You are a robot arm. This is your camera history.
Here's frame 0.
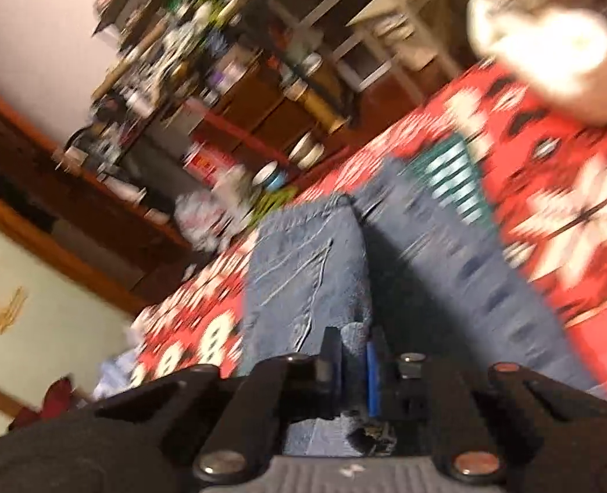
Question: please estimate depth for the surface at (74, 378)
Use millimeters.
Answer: ~1685 mm

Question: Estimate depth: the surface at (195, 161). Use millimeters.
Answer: ~2290 mm

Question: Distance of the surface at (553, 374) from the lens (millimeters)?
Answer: ~176 mm

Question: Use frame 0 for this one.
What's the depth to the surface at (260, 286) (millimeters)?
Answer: ~404 mm

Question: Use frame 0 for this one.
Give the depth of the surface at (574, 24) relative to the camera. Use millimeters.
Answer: ~202 mm

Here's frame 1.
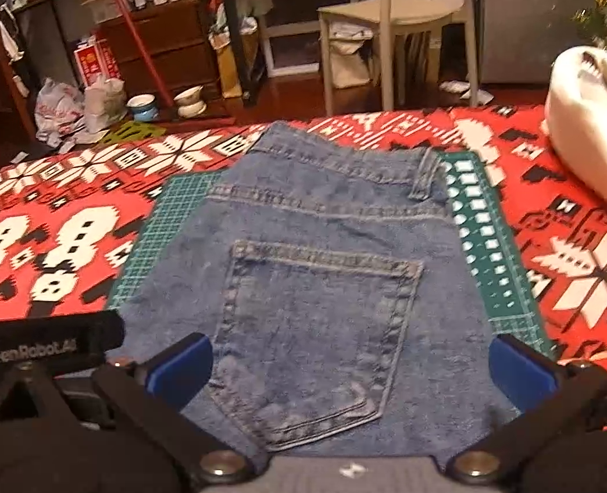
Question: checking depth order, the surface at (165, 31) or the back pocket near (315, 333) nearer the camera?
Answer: The back pocket near (315, 333)

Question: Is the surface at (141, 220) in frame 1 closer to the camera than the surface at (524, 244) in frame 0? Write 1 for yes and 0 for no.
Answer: 0

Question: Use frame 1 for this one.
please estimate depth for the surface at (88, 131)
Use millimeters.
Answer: ~1868 mm

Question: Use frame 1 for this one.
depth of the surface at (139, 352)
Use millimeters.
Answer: ~247 mm

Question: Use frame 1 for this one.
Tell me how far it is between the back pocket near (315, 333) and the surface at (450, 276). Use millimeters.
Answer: ~87 mm

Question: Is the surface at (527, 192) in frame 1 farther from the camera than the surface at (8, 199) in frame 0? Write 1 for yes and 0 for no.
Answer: 0

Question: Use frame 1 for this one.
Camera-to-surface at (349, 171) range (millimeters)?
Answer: ~329 mm

